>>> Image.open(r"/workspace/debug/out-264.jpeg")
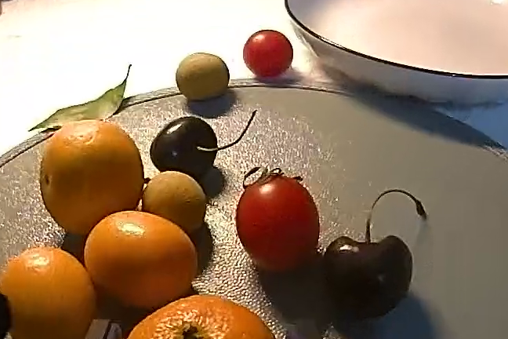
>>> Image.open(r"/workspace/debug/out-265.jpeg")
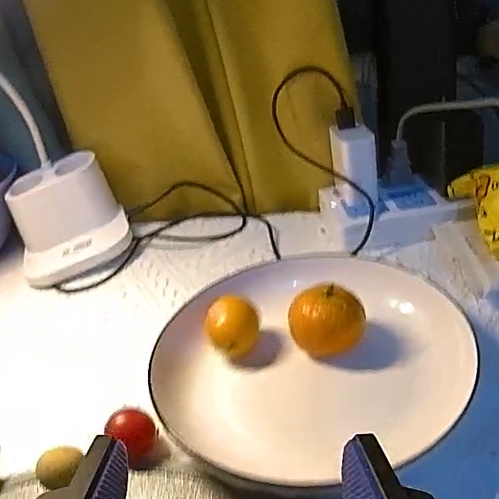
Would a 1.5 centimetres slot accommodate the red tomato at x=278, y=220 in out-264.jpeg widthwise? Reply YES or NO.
NO
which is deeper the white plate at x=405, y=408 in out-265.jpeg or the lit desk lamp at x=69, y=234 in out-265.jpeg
the lit desk lamp
